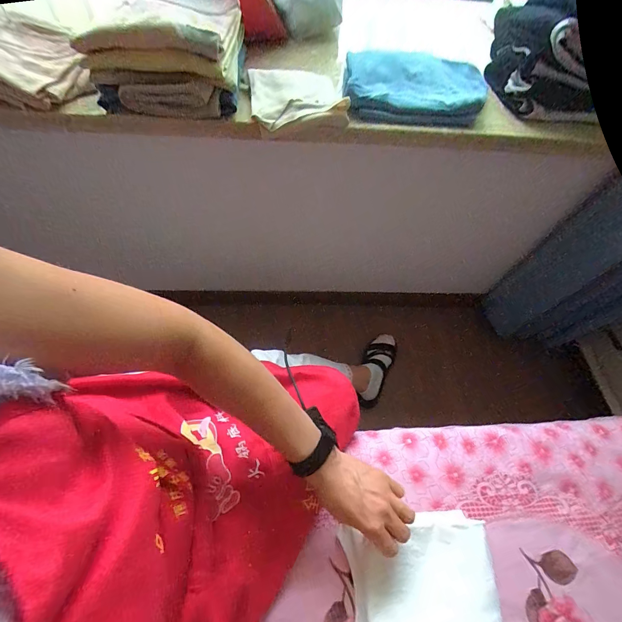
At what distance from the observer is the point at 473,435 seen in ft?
1.79

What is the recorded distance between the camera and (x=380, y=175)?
729 mm

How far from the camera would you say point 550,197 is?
2.739ft

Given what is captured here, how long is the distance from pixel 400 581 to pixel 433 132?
2.420 ft

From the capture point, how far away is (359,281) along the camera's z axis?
3.561 feet

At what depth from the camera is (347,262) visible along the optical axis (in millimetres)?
1023

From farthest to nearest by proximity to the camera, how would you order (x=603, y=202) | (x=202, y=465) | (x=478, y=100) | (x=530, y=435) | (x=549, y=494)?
(x=603, y=202)
(x=478, y=100)
(x=530, y=435)
(x=549, y=494)
(x=202, y=465)

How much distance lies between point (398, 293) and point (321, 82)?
69.7cm

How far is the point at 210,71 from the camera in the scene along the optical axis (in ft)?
1.66

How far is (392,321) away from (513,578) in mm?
771

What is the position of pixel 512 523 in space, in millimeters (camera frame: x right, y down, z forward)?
(298, 314, 478)

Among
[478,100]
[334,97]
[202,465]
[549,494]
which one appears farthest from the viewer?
[334,97]

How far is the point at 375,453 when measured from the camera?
0.52 meters

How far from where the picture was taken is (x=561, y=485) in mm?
504

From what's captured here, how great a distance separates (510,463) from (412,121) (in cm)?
62.0

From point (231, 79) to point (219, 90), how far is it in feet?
0.11

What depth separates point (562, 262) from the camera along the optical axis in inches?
37.35

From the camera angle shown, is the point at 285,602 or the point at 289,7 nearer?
the point at 285,602

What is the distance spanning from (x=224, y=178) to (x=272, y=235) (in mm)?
230

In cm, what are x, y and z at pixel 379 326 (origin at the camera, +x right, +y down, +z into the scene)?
(24.0, 5.6, 113.9)

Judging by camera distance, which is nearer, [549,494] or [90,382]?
[90,382]

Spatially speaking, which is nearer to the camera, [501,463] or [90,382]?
[90,382]

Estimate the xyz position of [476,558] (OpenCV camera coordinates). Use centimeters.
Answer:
(21.8, 32.7, 42.7)
